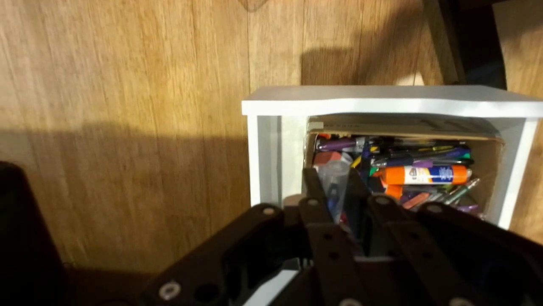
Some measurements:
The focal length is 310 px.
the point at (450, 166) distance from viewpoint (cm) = 41.2
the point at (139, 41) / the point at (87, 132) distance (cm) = 31.7
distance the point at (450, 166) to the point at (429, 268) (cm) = 38.1
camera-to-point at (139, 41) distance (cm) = 80.1
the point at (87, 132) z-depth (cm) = 90.4
